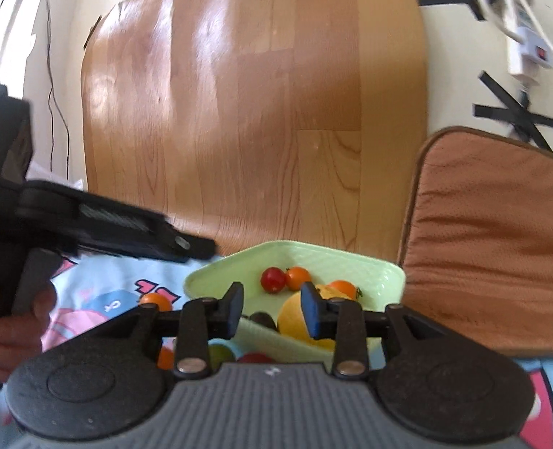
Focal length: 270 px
Distance from the surface at x=352, y=154 to the surface at x=165, y=116? Report lengths in cm. about 34.5 cm
Tell me if the surface at x=165, y=116 is farther away than the surface at x=109, y=237. yes
Give the depth of the surface at x=381, y=256 relative to the camera. Report lengths in cm. about 38.5 cm
camera to the surface at x=352, y=154 longer than camera to the surface at x=173, y=323? yes
What's the depth of the surface at x=156, y=248 in this frame? Report lengths in cm. about 14.8 cm
Give me the direct distance from the surface at x=223, y=114 to the surface at x=173, y=323. Report lengths in cm. about 38.3 cm
Distance of the surface at x=223, y=114 from the lens? Report lengths in cm. about 40.1 cm
